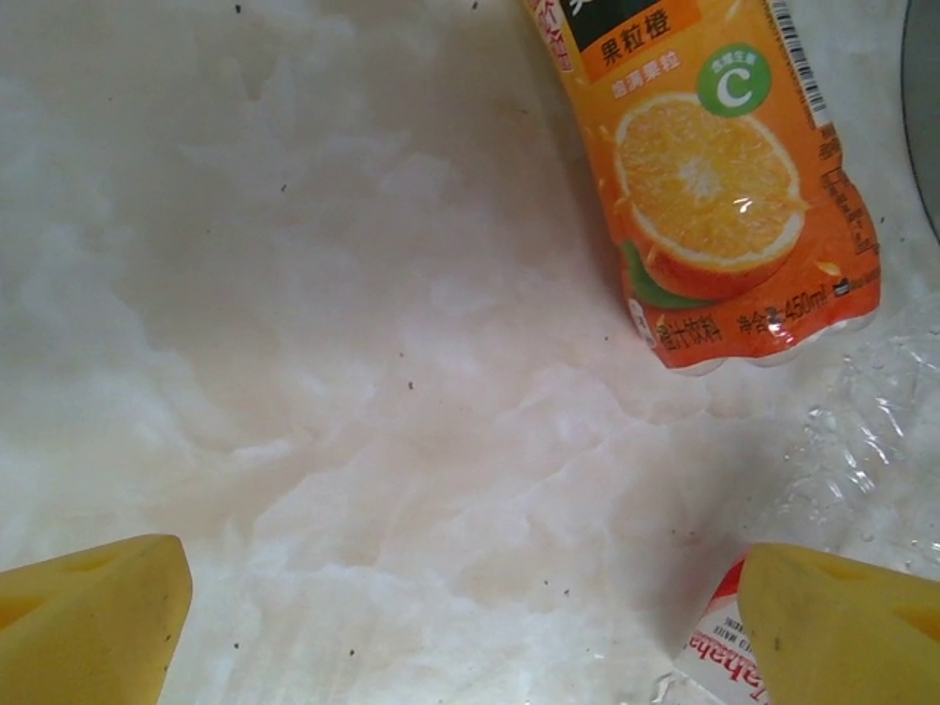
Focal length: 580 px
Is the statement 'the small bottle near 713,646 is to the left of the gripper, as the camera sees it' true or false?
false
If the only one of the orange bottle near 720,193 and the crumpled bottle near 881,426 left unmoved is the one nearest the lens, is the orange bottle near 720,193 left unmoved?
yes
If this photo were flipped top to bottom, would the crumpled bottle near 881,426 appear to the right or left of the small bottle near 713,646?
right
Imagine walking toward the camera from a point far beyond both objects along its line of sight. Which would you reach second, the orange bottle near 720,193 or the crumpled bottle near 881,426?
the orange bottle
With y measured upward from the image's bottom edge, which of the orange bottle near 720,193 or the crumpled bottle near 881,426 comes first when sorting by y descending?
the orange bottle
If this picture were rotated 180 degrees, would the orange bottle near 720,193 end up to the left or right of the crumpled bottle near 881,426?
right
